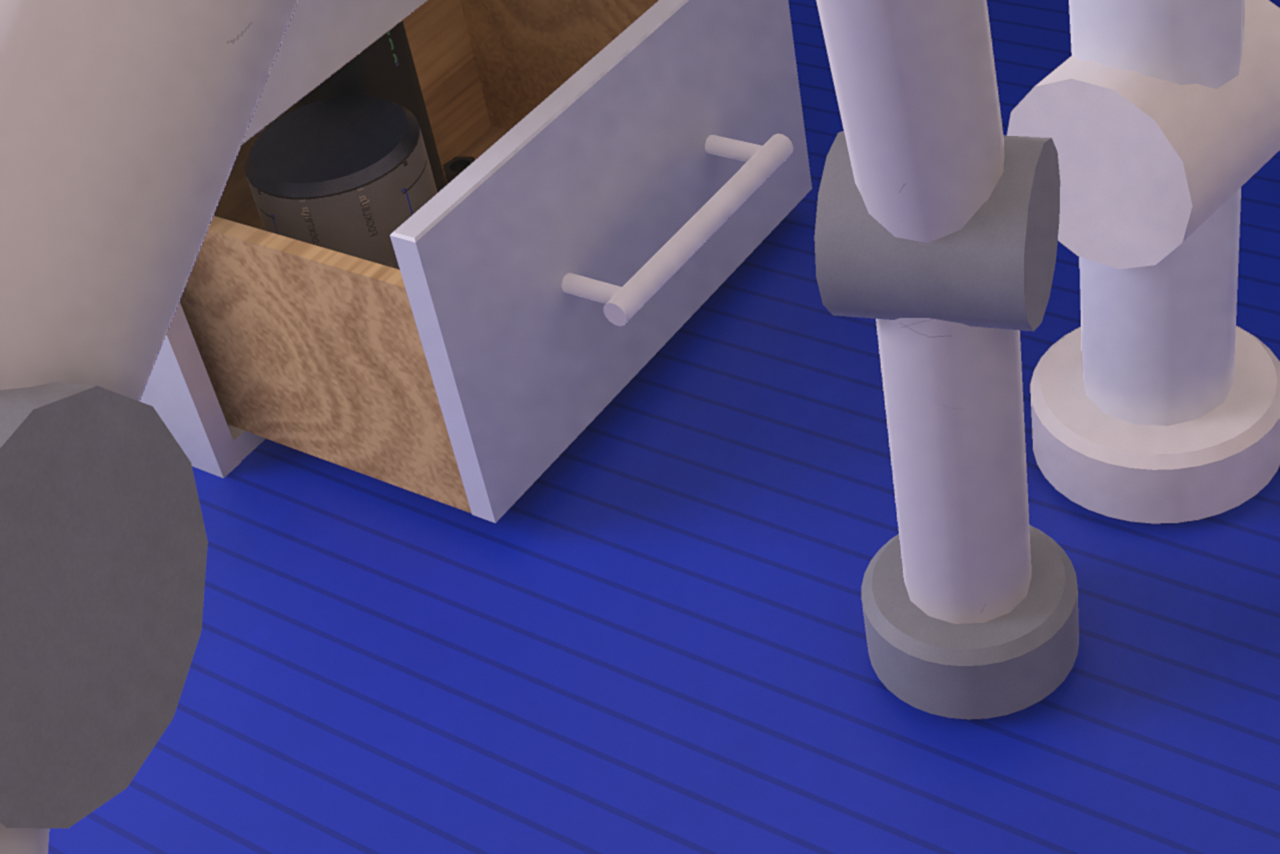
The camera is separated from the point at <349, 232> by 80.3 cm.
The distance of the point at <1228, 339> from the point at <254, 184> is about 38.6 cm.
Looking at the point at <976, 231> and the point at <354, 263>, the one further back is the point at <354, 263>.
The scene depth at the point at <254, 184> is 80.6 cm.
The range from the camera to the point at <476, 197> is 72.2 cm.
Taking depth into account, the point at <354, 263> and the point at <976, 231> are 26.9 cm apart.
The range from the camera to the point at <495, 175> is 72.8 cm.
From the viewpoint of this photo, the point at <1228, 339> is 72.5 cm away.
